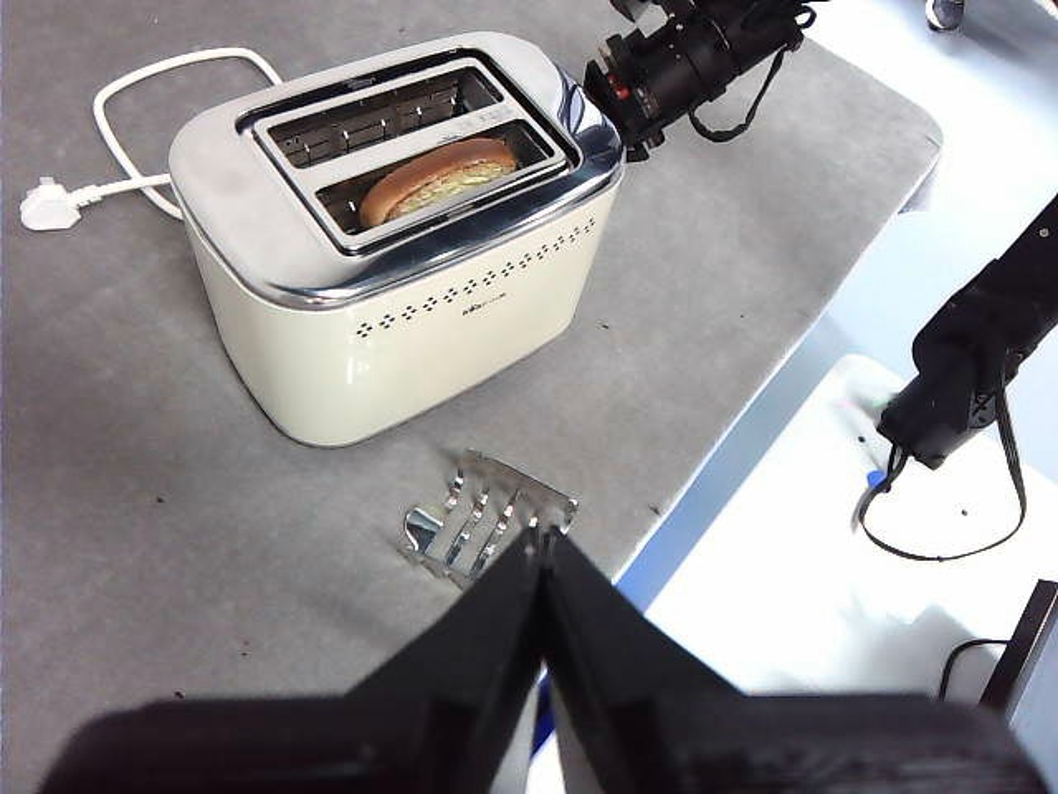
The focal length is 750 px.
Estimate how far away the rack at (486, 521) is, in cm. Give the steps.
Real size ≈ 9.0 cm
Edge pixels: (453, 583), (514, 469)
Size in the image = √((514 - 453)² + (583 - 469)²) = 129 px
Depth = focal length · real size / size in the image = 750 · 9.0 / 129 = 52.3 cm
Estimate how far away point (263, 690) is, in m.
0.44
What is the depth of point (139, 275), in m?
0.57
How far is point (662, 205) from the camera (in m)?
0.69
